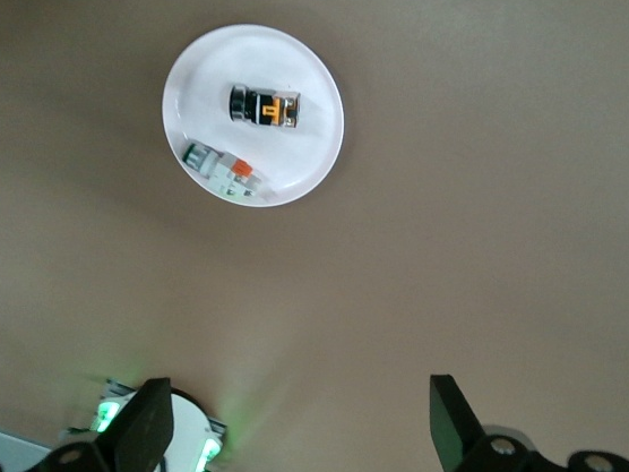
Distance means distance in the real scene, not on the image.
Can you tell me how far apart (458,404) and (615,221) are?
1.538 ft

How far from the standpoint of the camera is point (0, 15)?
0.433 meters

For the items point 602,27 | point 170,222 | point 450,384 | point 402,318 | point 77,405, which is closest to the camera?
point 450,384

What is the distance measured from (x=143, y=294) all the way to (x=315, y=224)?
249 mm

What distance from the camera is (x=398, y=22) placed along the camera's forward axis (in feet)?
1.335

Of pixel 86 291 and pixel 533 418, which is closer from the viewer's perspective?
pixel 86 291

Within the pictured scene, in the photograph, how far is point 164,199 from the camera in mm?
511

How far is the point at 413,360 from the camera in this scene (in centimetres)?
59.2

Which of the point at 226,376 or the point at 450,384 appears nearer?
the point at 450,384

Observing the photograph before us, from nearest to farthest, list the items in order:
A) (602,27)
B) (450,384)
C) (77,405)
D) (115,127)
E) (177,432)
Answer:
(450,384) → (602,27) → (115,127) → (177,432) → (77,405)

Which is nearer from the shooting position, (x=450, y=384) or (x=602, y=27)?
(x=450, y=384)

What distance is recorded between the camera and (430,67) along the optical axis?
42.3 cm

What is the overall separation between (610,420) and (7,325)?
2.825ft

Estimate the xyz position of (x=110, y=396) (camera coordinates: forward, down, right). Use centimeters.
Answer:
(66.5, 23.9, -30.4)

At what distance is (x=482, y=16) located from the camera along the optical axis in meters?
0.398

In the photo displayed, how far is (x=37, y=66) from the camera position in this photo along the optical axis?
17.82 inches

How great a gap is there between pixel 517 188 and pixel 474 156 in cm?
6.3

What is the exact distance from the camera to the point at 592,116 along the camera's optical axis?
43.0 cm

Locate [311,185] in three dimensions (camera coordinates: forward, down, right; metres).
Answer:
(0.474, -0.055, -0.003)

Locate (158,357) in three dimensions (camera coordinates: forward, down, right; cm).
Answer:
(62.4, 16.9, -21.8)

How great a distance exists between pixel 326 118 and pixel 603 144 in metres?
0.292

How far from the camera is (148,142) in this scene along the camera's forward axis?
0.480 m

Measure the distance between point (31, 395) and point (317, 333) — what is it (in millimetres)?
459
